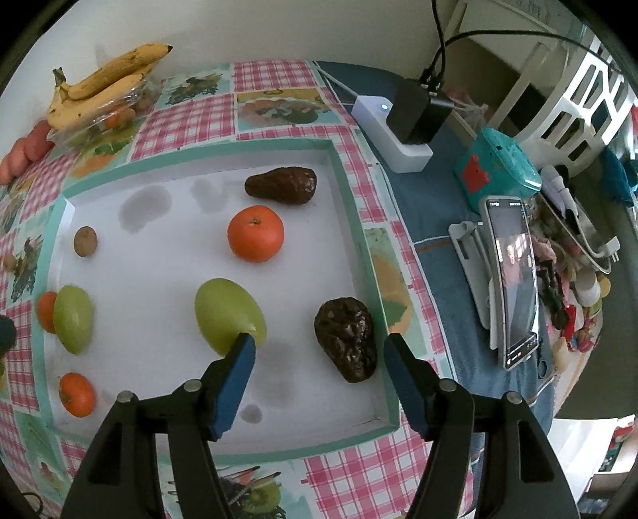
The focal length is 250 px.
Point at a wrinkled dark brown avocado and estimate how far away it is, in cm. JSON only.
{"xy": [348, 337], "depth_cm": 13.7}
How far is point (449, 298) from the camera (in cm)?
19.3
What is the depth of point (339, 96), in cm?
27.6
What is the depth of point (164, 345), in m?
0.143
